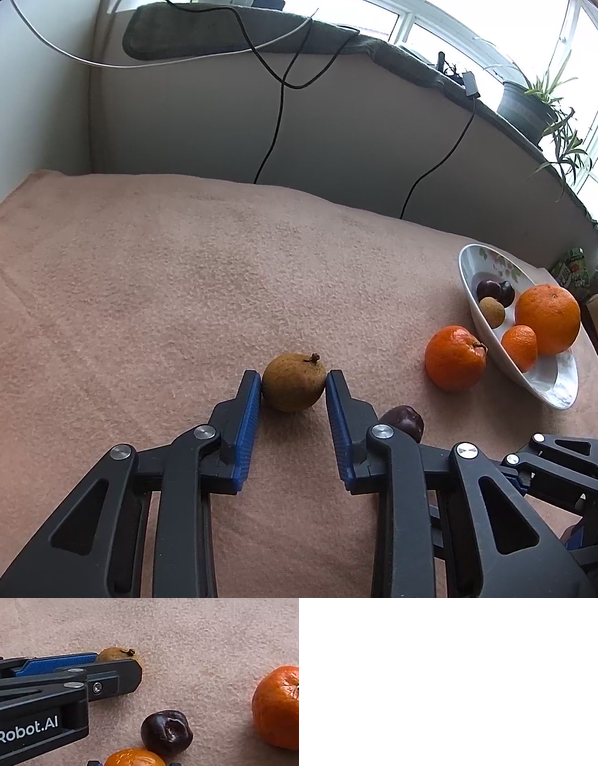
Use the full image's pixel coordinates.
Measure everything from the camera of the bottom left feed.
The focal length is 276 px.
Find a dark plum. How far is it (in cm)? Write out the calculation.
Pixel: (167, 733)
Endpoints: (143, 743), (188, 725)
Size in pixels = sqrt((188 - 143)^2 + (743 - 725)^2) = 48 px
Physical size ≈ 2.4 cm
Distance from the camera = focal length * physical size / size in pixels = 276 * 2.4 / 48 = 13.8 cm
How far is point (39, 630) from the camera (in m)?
0.23
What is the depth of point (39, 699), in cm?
7.7
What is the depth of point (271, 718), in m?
0.11
